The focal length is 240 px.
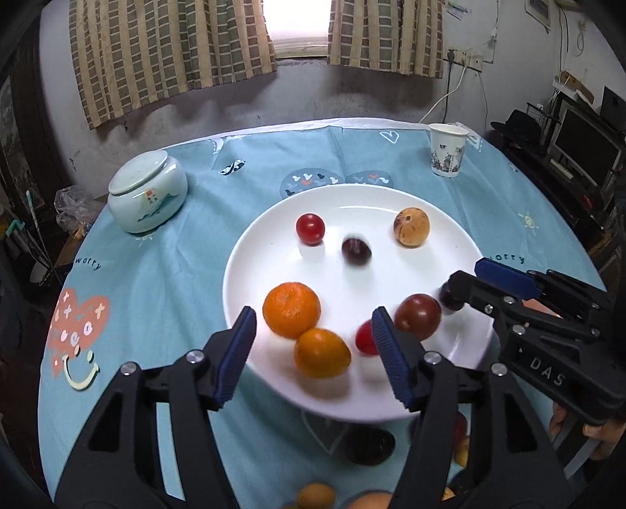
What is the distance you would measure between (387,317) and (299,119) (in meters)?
0.982

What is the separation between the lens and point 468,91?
30.83 inches

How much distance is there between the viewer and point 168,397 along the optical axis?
0.198ft

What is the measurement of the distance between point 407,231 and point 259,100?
0.875m

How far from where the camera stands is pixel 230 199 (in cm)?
32.1

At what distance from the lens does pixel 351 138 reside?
0.436m

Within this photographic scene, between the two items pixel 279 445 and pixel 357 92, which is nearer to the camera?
pixel 279 445

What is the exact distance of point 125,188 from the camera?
244 mm

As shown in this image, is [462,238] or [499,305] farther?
[462,238]

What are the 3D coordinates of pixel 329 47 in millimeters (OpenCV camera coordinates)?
(56, -676, 599)

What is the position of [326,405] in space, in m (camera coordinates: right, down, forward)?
(0.009, 0.105, 0.136)

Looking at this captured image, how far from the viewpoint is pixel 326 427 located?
147mm

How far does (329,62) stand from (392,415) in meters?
0.904

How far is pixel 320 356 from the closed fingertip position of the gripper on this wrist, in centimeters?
4.4

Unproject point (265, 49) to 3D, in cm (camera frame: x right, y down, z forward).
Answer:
(-17.1, -71.0, 63.2)

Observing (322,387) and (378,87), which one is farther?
(378,87)

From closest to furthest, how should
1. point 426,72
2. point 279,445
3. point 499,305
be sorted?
point 499,305 < point 279,445 < point 426,72

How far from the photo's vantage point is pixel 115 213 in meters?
0.258

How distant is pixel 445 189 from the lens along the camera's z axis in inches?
13.03

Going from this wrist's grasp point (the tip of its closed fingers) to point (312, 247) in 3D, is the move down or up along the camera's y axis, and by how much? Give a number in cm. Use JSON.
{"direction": "up", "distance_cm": 3.6}

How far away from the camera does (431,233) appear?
0.839 feet

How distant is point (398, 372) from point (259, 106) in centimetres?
101.3

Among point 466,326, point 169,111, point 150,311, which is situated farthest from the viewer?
point 169,111

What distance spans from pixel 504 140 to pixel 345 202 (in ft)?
3.838

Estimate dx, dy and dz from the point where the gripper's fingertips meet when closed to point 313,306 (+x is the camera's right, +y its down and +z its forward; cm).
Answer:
(0.1, 0.9, 4.8)

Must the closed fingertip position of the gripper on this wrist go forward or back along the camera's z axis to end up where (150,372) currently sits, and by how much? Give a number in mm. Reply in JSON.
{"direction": "back", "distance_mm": 64}

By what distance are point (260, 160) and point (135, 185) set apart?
215 millimetres
